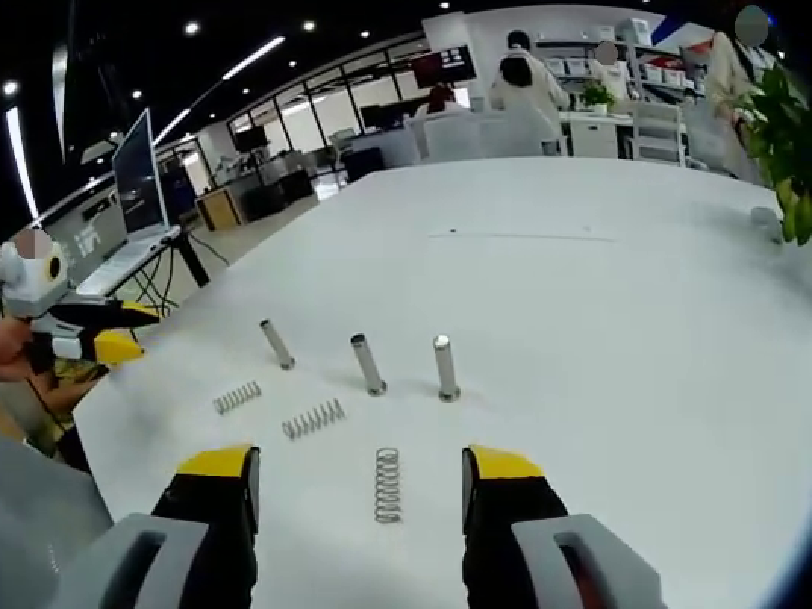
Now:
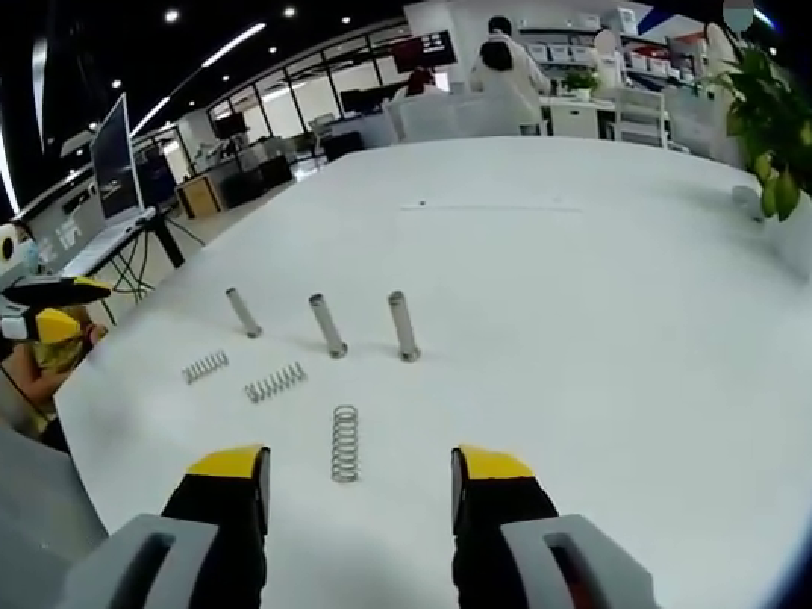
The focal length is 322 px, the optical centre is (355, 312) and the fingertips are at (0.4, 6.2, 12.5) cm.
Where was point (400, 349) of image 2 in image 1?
[440, 389]
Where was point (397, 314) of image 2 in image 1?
[442, 358]
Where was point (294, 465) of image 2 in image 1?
[333, 502]
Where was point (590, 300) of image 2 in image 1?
[622, 337]
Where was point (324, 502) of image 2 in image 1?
[366, 541]
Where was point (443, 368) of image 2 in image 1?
[484, 410]
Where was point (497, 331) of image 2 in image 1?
[535, 370]
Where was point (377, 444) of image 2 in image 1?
[419, 486]
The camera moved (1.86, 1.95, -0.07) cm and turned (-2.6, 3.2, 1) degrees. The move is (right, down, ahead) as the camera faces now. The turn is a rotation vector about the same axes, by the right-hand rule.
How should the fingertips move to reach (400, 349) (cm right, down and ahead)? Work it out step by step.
In image 1: (440, 389)
Lens distortion: too large to triangulate
Estimated depth ~ 24.4 cm
Right of the camera = (x - centre x) * depth / focal length = (400 - 355) * 24.4 / 322 = 3.4 cm
Down from the camera = (y - centre y) * depth / focal length = (349 - 312) * 24.4 / 322 = 2.8 cm
From the fingertips = (right, down, depth) - fingertips = (3.4, 2.8, 24.4) - (0.4, 6.2, 12.5) = (3.0, -3.4, 11.9) cm
Would the fingertips close on that exact spot? no
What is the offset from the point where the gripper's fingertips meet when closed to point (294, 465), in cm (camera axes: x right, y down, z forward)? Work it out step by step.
In image 1: (333, 502)
Lens distortion: too large to triangulate
Estimated depth ~ 19.5 cm
Right of the camera ~ -4.0 cm
Down from the camera ~ 10.2 cm
From the fingertips = (right, down, depth) - fingertips = (-4.0, 10.2, 19.5) - (0.4, 6.2, 12.5) = (-4.4, 4.0, 7.0) cm
Would the fingertips close on that exact spot? no
